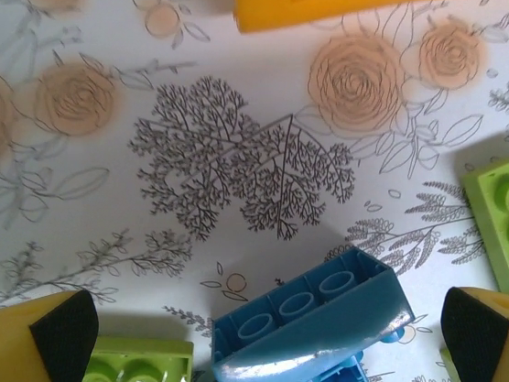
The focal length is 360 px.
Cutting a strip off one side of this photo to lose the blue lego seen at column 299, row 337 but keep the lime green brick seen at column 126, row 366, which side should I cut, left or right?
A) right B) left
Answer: A
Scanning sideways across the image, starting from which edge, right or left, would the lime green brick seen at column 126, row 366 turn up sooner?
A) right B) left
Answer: B
